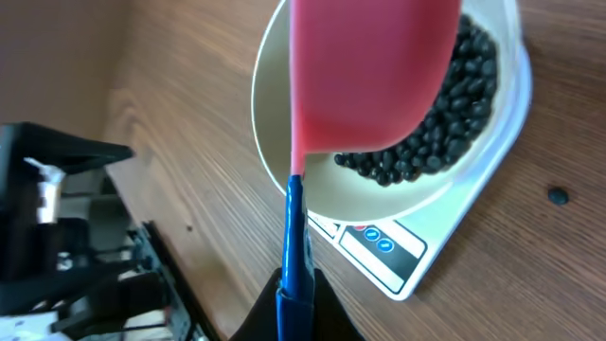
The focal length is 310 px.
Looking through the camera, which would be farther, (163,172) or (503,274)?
(163,172)

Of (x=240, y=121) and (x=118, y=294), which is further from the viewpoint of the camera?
(x=118, y=294)

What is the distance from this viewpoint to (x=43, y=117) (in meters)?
0.740

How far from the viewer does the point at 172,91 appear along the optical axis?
551 mm

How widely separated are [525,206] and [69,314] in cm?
51.1

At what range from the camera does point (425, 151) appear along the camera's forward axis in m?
0.194

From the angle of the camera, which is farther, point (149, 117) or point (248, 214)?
point (149, 117)

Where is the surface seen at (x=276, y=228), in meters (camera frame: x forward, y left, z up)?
(0.365, 0.027, -0.070)

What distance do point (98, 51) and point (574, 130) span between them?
0.899 meters

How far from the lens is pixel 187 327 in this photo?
45.3 centimetres

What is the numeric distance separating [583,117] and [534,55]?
0.164 ft

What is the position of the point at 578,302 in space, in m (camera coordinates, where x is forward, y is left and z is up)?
(0.187, -0.170, -0.081)

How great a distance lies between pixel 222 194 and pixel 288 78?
0.249 meters

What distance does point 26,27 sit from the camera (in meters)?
0.643

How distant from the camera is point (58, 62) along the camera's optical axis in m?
0.704

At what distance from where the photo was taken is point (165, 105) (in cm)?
57.2

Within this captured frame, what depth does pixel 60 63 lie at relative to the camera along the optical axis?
70.7cm

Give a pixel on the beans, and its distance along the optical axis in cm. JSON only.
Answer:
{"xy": [445, 113], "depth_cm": 18.5}
